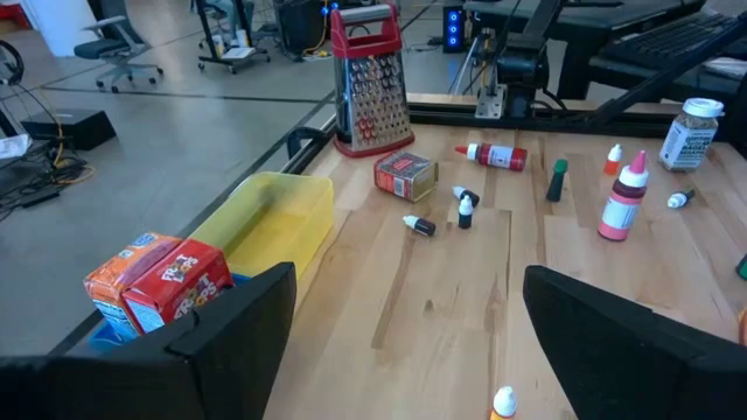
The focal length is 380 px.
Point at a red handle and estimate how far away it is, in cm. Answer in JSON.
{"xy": [364, 49], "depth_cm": 55.6}
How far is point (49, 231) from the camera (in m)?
1.807
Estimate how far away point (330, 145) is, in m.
0.631
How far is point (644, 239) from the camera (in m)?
0.420
